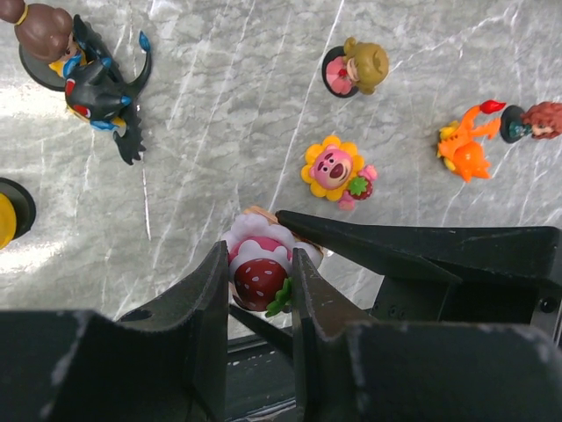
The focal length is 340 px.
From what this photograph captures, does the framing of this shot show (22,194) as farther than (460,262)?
Yes

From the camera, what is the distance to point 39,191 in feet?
0.821

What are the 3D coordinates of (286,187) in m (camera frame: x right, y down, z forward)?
(0.006, -0.024, 0.324)

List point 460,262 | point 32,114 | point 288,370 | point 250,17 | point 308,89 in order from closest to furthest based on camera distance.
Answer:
point 460,262
point 32,114
point 250,17
point 308,89
point 288,370

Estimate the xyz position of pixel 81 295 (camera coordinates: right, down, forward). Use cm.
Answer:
(-15.9, 6.6, 27.3)

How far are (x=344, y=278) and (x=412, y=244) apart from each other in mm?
226

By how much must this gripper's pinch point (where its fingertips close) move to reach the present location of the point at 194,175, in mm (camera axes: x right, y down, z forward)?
(-66, -50, 141)

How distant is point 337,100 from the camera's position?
329 millimetres

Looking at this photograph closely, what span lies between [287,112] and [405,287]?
0.195 metres

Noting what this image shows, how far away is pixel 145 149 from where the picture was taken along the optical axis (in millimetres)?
259

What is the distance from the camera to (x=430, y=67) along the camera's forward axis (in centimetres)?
36.5

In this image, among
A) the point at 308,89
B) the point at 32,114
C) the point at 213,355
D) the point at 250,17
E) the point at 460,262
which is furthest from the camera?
the point at 308,89

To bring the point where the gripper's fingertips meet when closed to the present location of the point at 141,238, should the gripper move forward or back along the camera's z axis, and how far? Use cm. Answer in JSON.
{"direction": "forward", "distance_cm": 13.4}

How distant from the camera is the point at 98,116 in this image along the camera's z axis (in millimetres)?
211

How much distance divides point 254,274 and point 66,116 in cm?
21.1

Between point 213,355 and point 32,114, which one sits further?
point 32,114

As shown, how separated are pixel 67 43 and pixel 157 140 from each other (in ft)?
0.295

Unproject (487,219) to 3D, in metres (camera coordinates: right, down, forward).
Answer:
(0.267, 0.008, 0.438)

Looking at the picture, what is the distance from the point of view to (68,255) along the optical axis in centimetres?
26.5

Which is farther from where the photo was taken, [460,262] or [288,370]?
[288,370]

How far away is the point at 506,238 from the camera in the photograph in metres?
0.128

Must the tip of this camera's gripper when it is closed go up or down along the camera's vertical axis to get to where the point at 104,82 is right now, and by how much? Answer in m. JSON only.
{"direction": "up", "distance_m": 0.097}

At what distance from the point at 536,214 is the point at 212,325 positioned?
0.540 meters

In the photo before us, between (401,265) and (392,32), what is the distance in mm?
280

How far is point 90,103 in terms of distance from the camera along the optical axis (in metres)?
0.204

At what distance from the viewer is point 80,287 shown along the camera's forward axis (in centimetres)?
27.1

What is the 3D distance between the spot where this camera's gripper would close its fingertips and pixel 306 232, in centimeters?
3.1
